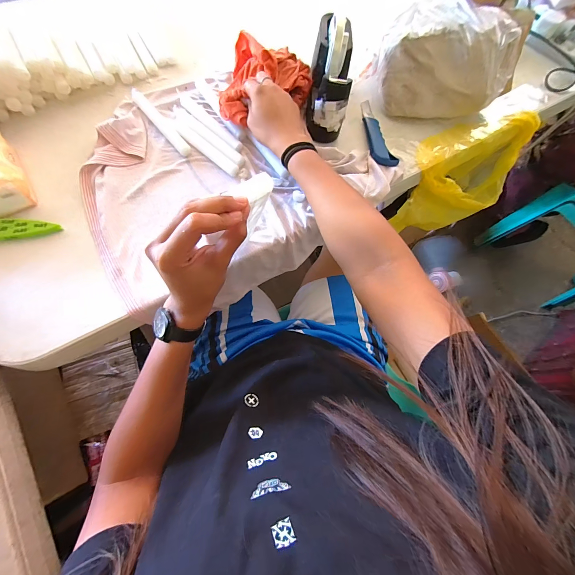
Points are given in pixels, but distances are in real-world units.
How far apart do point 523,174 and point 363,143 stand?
2.873 feet

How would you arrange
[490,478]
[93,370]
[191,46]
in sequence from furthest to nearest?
[93,370] > [191,46] > [490,478]

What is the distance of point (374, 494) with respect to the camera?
0.652 ft

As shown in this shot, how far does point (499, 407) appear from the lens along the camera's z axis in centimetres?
19.2

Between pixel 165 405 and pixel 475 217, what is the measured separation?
1.437 m

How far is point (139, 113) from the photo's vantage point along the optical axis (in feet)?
1.615

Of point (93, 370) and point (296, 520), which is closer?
point (296, 520)

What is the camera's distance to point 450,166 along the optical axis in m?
0.533

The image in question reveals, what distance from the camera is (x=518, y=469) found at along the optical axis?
170 millimetres

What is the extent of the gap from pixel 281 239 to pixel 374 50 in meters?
0.436

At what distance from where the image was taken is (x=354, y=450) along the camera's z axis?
0.784ft

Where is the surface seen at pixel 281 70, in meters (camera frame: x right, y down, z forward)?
(-0.010, -0.369, 0.473)

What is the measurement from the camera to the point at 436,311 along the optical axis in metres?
0.254

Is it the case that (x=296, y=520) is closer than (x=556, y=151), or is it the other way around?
(x=296, y=520)

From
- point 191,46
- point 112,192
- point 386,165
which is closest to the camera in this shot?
point 112,192

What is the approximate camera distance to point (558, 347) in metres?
0.976

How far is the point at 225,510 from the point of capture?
205 millimetres

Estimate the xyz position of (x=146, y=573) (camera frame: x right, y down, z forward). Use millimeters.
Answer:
(-99, 200, 196)

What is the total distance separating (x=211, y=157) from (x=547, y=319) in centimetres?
150.9

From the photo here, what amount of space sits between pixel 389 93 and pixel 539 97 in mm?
364

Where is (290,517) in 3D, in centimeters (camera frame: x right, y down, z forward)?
(0.2, 15.9, 19.4)

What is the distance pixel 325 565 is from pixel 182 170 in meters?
0.506

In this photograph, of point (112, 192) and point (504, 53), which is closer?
point (112, 192)
